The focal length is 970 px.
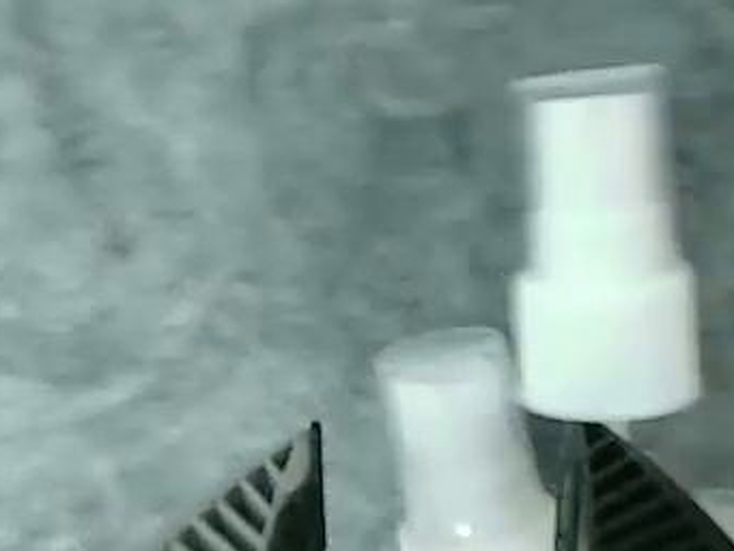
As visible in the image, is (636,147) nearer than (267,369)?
Yes

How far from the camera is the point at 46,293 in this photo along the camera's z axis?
13.8cm

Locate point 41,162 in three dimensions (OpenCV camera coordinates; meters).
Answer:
(-0.043, -0.015, 0.136)

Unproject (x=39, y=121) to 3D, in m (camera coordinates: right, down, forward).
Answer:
(-0.043, -0.020, 0.135)

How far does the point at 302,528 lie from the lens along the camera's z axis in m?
0.117

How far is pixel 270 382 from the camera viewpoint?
5.51 inches

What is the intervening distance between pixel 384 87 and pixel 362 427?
4.8 cm

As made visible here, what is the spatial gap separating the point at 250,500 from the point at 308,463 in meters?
0.010

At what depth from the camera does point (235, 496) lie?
11.5 cm

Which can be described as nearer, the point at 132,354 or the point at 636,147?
the point at 636,147

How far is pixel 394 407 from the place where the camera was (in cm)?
12.9

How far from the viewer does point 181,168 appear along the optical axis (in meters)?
0.136

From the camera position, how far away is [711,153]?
0.136 m

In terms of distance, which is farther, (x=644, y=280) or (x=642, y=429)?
(x=642, y=429)

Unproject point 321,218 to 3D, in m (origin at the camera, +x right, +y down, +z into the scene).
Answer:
(-0.006, -0.008, 0.137)

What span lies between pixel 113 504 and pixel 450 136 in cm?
7.2

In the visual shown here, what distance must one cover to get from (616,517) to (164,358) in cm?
6.7

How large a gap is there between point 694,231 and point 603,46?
0.029 metres

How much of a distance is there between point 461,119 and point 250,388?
1.90 inches

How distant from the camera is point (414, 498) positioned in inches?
5.03

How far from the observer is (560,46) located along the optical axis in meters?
0.134
